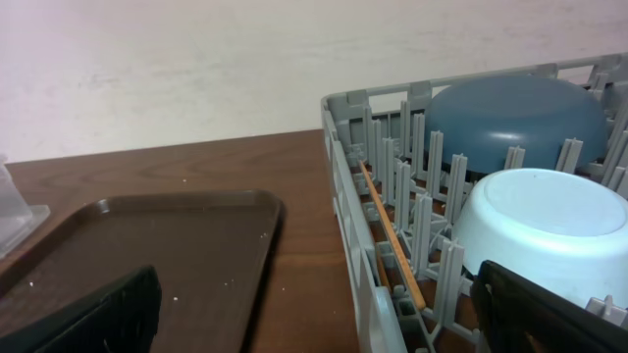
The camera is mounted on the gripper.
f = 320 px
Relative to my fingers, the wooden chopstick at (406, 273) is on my right.
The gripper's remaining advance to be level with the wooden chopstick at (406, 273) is 14.0 cm.
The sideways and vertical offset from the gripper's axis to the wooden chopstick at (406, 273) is 8.0 cm to the right and 11.6 cm down.
